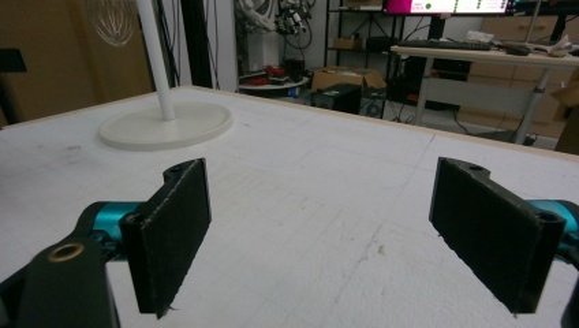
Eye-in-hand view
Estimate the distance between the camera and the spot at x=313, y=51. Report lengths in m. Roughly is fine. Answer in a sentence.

The z-distance from the camera to the spot at x=313, y=51 is 3.4 metres.

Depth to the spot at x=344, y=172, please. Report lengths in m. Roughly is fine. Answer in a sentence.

In camera coordinates, the spot at x=344, y=172 has a depth of 0.4 metres.

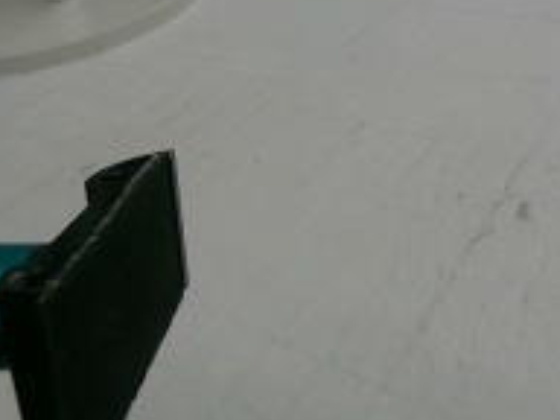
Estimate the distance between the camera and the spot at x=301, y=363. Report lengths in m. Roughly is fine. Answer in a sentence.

The z-distance from the camera to the spot at x=301, y=363 is 0.2 metres.

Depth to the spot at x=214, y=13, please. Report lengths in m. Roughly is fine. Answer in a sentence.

In camera coordinates, the spot at x=214, y=13 has a depth of 0.4 metres.

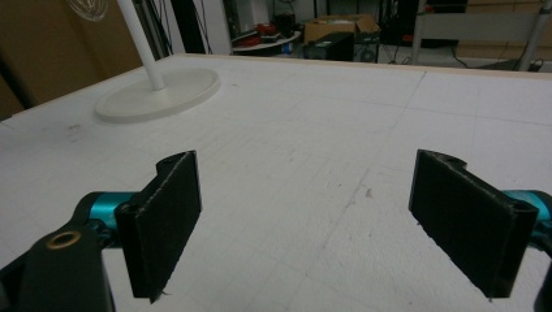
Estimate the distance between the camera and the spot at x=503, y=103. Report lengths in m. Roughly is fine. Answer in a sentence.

The z-distance from the camera to the spot at x=503, y=103 is 0.3 metres.

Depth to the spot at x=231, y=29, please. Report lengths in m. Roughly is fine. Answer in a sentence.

In camera coordinates, the spot at x=231, y=29 has a depth of 2.9 metres.

